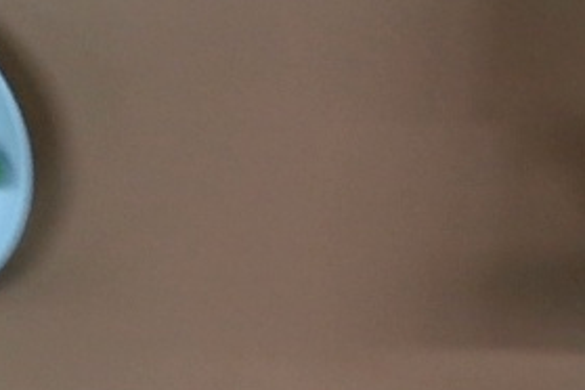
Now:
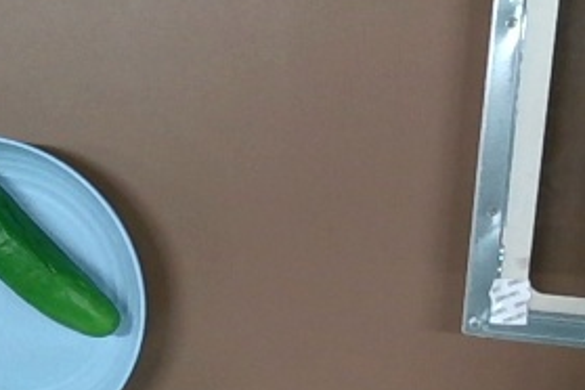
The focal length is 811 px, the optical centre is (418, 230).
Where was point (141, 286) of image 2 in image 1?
[22, 132]
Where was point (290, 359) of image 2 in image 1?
[199, 207]
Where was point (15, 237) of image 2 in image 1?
out of view
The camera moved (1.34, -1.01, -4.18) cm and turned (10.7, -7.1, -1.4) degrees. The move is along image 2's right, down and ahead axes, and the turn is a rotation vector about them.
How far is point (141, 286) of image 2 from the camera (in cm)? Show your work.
In image 1: (22, 132)
Lens distortion: small
Corrected for the turn = (22, 132) rotated by (-10.7, 7.1, 1.4) degrees = (143, 277)
Disparity in y = 277 − 286 = -9 px, too small to triangulate
Estimated depth ≈ 56.6 cm
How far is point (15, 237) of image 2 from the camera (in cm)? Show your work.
In image 1: out of view, so can't triangulate
Estimated depth ≈ 54.7 cm
